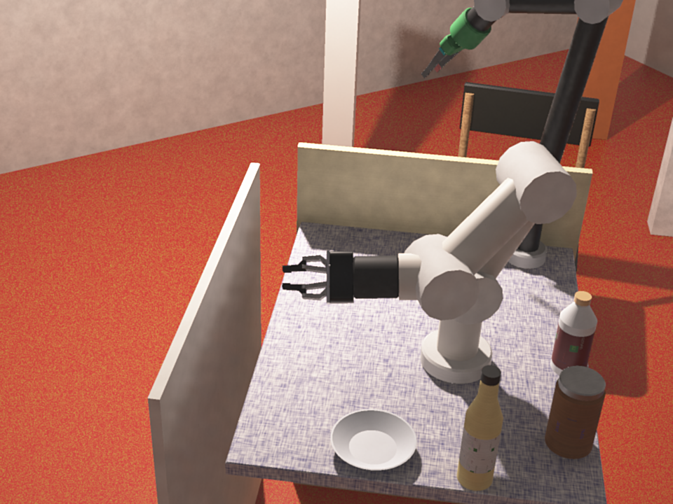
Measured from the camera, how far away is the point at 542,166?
163.0 cm

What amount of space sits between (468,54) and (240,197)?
3465 mm

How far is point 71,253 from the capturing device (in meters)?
3.719

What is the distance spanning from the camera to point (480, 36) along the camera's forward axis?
196.1 cm

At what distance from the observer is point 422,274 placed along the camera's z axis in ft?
5.305

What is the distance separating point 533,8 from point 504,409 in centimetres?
76.5

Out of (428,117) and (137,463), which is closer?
(137,463)

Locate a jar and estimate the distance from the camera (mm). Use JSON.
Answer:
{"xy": [575, 412], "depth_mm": 1608}

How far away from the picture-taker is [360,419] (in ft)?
5.618

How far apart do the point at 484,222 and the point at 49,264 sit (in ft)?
7.914

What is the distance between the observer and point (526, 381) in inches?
72.32

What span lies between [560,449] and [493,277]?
12.45 inches

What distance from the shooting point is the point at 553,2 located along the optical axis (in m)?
1.845

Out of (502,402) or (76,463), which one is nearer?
(502,402)

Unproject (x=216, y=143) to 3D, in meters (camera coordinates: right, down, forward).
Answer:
(-0.557, -0.505, 4.531)

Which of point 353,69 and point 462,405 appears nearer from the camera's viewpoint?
point 462,405

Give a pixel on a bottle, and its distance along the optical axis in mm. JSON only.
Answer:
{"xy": [574, 334], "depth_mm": 1795}

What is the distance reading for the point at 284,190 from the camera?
13.725 ft

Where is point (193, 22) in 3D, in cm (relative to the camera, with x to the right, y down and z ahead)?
(-64.1, -103.0, 434.8)
